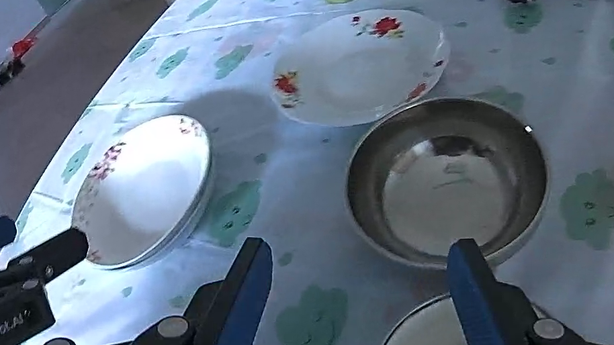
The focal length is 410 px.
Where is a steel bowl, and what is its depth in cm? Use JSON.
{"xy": [444, 170], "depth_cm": 28.8}
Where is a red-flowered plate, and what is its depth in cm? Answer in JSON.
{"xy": [351, 70], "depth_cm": 43.5}
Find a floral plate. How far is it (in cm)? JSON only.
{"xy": [142, 201], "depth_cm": 37.0}
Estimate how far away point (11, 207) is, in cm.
188.0
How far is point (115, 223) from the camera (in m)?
0.350
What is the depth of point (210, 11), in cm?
65.1
